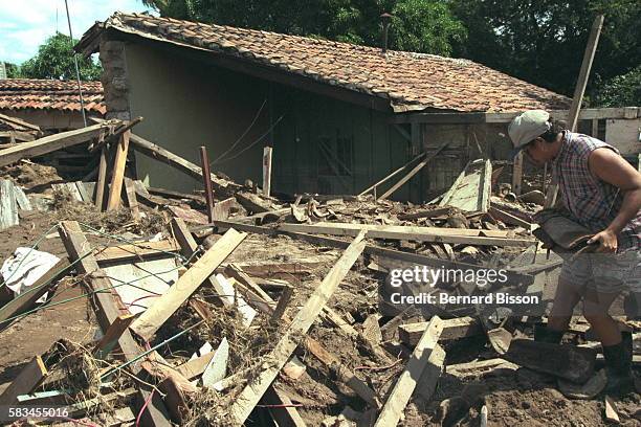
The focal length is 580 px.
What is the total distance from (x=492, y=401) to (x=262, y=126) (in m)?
11.4

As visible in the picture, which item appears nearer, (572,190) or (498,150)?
(572,190)

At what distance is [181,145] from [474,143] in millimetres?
5968

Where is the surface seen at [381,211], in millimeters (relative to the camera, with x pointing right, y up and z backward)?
(865, 22, -8195)

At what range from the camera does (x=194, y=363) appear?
374 centimetres

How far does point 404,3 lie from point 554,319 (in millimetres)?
18224

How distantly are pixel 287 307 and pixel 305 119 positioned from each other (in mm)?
9252

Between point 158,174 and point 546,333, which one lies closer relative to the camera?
point 546,333

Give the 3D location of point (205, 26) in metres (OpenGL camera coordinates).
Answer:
(-2.46, 4.01, -12.47)

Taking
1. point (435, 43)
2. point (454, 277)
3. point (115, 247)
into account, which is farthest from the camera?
point (435, 43)

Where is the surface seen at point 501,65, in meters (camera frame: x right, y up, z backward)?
(7.41, 6.08, -23.83)

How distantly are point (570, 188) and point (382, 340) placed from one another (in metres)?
2.01

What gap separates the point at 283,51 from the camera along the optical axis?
12.1 m

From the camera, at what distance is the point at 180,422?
327 cm

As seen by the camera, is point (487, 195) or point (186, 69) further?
point (186, 69)

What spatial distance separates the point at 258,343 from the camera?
3990mm

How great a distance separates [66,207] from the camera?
28.1 feet

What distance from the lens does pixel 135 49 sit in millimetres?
11359

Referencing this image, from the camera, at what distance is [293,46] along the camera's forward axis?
1320cm

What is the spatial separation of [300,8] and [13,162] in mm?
13326

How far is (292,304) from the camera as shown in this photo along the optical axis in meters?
5.19

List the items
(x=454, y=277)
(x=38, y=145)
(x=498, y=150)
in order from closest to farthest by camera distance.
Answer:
(x=454, y=277) → (x=38, y=145) → (x=498, y=150)

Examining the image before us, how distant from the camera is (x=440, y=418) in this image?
11.4ft
